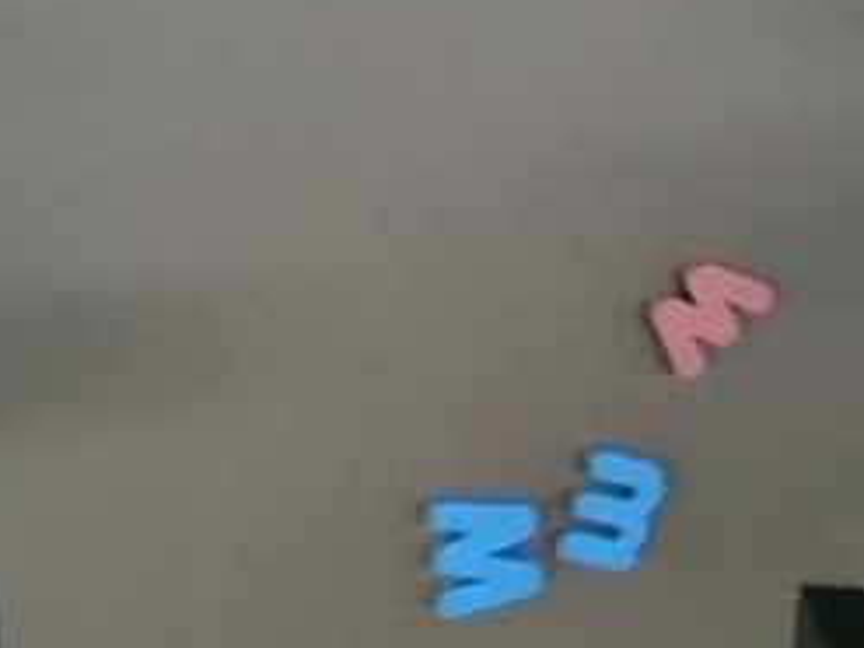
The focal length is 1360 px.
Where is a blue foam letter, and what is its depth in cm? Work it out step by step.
Location: (624, 488)
Edge pixels: (596, 565), (631, 451)
Span in pixels = sqrt((631 - 596)**2 + (565 - 451)**2) = 119 px
Real span ~ 3.8 cm
Depth = focal length * real span / span in pixels = 1360 * 3.8 / 119 = 43.4 cm
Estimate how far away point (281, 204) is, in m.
0.382
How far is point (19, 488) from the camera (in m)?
0.396
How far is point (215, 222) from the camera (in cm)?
38.1
